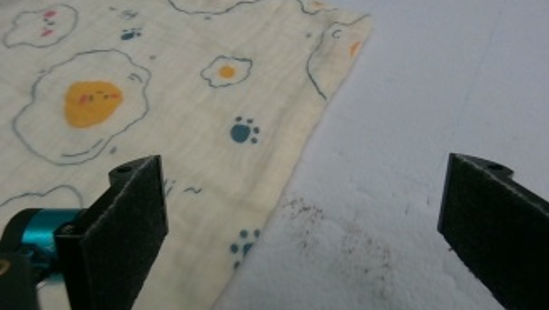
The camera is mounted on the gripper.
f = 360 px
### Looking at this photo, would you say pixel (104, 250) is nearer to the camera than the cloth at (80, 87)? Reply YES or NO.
YES

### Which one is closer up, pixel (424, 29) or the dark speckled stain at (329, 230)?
From the camera's viewpoint, the closer of pixel (424, 29) and the dark speckled stain at (329, 230) is the dark speckled stain at (329, 230).

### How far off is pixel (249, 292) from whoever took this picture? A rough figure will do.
Along the camera's viewing axis, pixel (249, 292) is 128 millimetres out.

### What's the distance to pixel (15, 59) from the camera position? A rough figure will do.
Measured from the camera, pixel (15, 59) is 228 millimetres away.

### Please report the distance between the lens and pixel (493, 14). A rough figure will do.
From the viewpoint of this photo, pixel (493, 14) is 228 millimetres away.

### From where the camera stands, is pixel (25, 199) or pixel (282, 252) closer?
Between pixel (25, 199) and pixel (282, 252), the lens is nearest to pixel (282, 252).

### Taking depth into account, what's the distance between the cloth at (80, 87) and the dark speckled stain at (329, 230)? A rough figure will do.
The distance separating the cloth at (80, 87) and the dark speckled stain at (329, 230) is roughly 163 millimetres.

